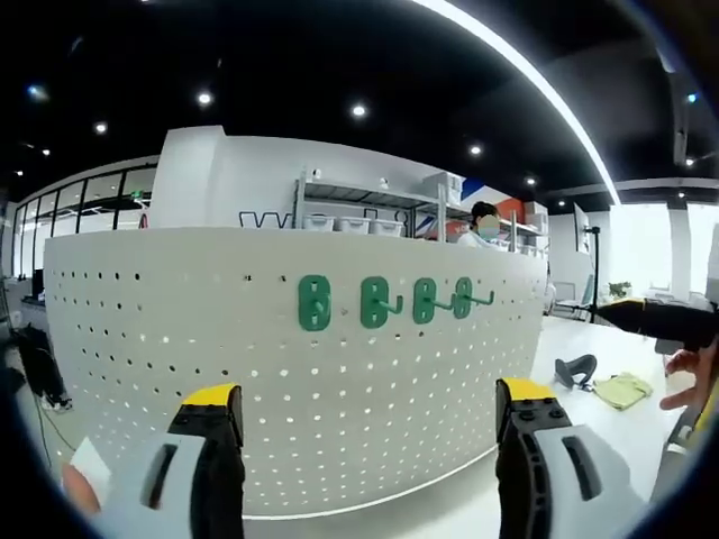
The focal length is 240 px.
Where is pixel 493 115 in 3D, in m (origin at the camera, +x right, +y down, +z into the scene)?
(1.525, -1.900, 2.037)

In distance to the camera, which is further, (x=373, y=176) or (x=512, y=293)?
(x=373, y=176)

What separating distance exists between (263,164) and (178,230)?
2.68 metres

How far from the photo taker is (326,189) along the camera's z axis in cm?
214.6

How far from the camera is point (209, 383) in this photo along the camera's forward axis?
153 mm

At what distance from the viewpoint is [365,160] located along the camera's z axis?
2771 mm

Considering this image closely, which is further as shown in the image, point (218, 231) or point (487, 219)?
point (487, 219)

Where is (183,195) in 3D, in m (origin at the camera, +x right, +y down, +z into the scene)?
(-1.817, -0.793, 1.768)

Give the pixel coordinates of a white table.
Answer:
[584,361]

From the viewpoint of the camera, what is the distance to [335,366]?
193 mm

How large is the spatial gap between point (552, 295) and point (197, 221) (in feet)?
11.93

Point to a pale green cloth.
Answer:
(621, 390)

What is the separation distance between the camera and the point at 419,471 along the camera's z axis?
0.25 meters

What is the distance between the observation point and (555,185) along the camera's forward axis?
333.1cm

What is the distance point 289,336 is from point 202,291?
0.08 meters

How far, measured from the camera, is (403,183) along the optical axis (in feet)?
9.80

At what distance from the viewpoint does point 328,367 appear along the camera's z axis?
0.626 feet

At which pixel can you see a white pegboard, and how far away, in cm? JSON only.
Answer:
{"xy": [170, 337], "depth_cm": 13.9}

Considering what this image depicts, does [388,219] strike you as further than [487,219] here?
Yes

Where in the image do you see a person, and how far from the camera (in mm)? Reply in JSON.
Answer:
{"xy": [480, 224], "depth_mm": 1446}

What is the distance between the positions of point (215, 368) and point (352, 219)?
205.3 cm
